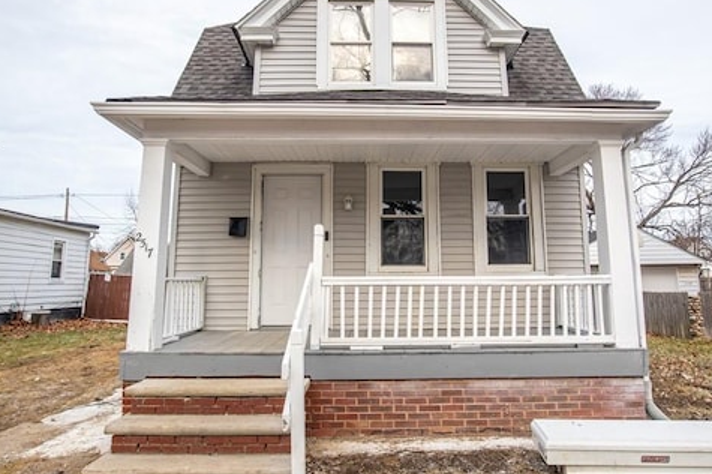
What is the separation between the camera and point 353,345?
448 centimetres

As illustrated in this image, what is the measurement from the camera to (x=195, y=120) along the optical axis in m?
4.61

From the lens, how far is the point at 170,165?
15.5 feet

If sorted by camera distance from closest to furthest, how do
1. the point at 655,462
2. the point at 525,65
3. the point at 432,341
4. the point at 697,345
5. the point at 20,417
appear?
the point at 655,462
the point at 432,341
the point at 20,417
the point at 525,65
the point at 697,345

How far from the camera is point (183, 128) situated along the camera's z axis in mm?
4661

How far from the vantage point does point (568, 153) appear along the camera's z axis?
5.42 m

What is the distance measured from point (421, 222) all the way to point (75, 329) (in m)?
11.9

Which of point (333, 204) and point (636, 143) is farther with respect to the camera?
point (333, 204)

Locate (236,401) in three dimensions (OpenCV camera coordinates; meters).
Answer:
(-1.03, 1.40, 3.95)

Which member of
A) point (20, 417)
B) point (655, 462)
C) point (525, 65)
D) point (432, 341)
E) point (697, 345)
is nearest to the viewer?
point (655, 462)

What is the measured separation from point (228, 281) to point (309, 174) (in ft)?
6.06

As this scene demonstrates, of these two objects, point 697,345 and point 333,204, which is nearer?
point 333,204

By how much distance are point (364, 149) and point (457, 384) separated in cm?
287

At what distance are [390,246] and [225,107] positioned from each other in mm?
2883

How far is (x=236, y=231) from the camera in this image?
6109mm

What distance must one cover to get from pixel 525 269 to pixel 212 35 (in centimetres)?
650

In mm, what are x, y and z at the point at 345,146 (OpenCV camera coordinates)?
(-118, -1081, 5120)

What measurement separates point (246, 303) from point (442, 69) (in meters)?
4.31

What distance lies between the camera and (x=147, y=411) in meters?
3.98

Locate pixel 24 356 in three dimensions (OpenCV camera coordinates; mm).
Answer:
(-6390, 2268, 8988)

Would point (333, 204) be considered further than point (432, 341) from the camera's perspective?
Yes

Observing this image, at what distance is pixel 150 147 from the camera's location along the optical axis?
462 centimetres

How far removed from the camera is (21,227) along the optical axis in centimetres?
1374
